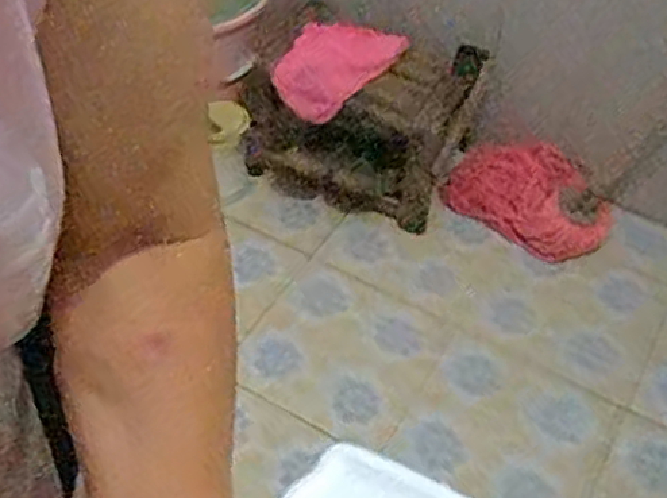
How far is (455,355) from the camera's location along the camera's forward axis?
4.740ft

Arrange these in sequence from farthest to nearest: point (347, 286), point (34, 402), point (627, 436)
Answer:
point (347, 286) > point (627, 436) > point (34, 402)

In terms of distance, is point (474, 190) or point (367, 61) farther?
point (474, 190)

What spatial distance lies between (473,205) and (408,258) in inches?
6.86

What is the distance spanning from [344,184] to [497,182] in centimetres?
29.5

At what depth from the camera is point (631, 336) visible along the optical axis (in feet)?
4.784

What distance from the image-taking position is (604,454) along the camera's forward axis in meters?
1.337

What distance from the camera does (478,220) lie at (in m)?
1.601

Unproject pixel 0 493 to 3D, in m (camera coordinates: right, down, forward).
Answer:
(-0.181, 0.133, 0.460)

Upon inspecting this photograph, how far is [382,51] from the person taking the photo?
1461mm

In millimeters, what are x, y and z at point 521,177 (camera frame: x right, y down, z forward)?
(351, -134, 1583)

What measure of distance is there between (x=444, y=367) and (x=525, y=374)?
0.134 m

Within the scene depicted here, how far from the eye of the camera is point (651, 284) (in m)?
1.489

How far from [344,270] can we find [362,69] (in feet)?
1.179

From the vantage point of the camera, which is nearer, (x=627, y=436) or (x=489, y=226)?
(x=627, y=436)

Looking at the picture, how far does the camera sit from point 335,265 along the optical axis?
1528 millimetres

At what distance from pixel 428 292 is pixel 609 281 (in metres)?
0.321

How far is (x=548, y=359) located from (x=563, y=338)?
4.8cm

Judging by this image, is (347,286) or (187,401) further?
(347,286)

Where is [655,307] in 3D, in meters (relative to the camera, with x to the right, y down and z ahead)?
(0.554, 0.099, 1.472)

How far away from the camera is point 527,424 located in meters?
1.363

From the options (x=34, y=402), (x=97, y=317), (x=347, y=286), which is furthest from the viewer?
(x=347, y=286)

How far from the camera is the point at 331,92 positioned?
1.484 meters
